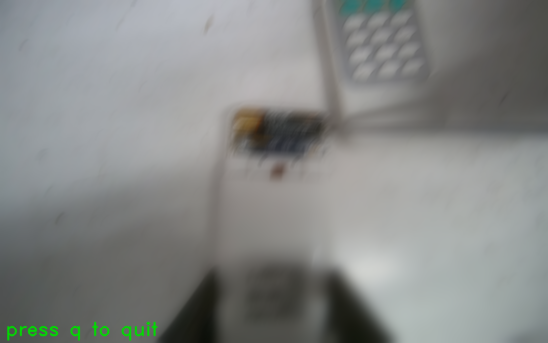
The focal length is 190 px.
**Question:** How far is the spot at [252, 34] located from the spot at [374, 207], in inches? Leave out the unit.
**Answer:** 4.6

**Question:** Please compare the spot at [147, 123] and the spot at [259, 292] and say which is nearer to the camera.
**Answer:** spot at [259, 292]

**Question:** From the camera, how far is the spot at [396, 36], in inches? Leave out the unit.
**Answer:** 4.0

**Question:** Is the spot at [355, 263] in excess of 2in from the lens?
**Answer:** Yes

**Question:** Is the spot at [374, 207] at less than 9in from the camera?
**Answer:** Yes

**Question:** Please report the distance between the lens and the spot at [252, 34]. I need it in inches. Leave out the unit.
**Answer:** 4.5

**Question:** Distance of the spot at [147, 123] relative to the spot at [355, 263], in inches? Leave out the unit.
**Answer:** 5.2

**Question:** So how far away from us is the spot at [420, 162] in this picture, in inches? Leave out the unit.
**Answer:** 4.4

